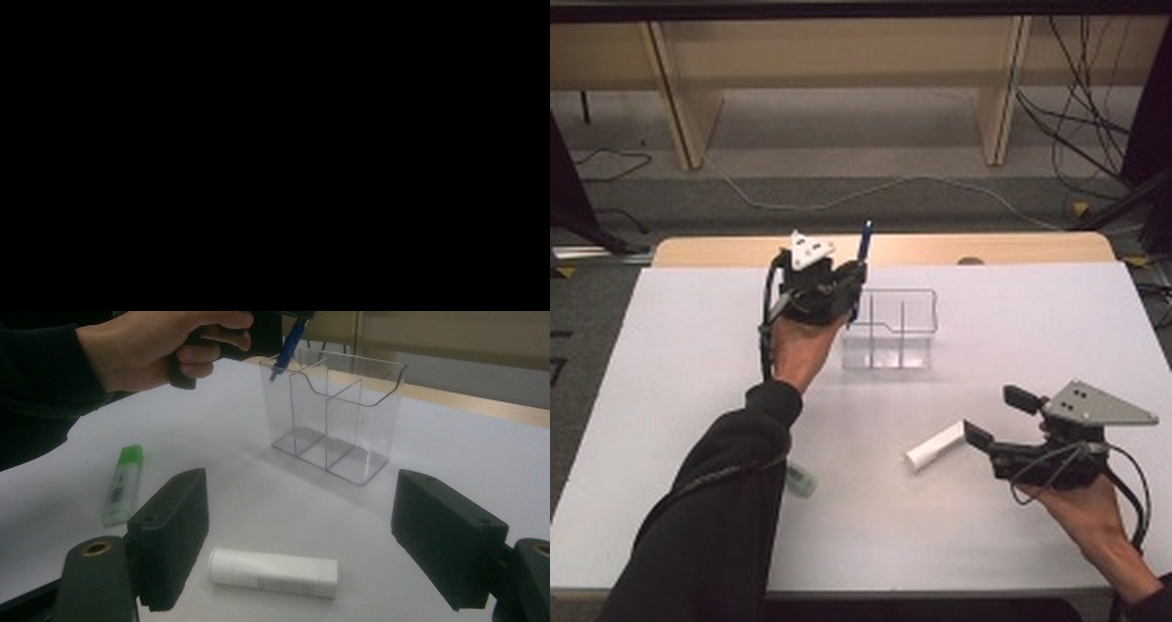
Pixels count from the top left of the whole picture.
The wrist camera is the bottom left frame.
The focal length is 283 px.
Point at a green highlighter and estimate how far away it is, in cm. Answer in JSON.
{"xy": [122, 484], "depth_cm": 28.8}
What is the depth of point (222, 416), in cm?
41.6
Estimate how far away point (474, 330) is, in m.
1.30
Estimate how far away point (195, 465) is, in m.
0.33
